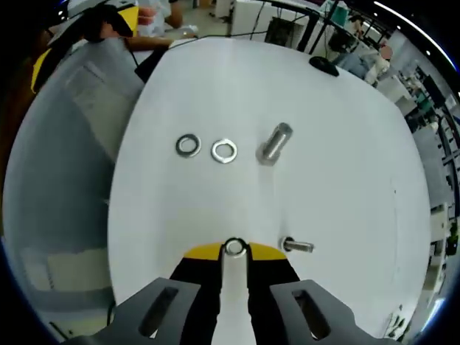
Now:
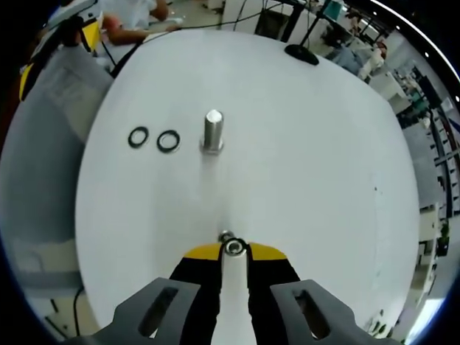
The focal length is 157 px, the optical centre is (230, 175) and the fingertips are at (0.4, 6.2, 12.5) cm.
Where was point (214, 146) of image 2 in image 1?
[268, 155]
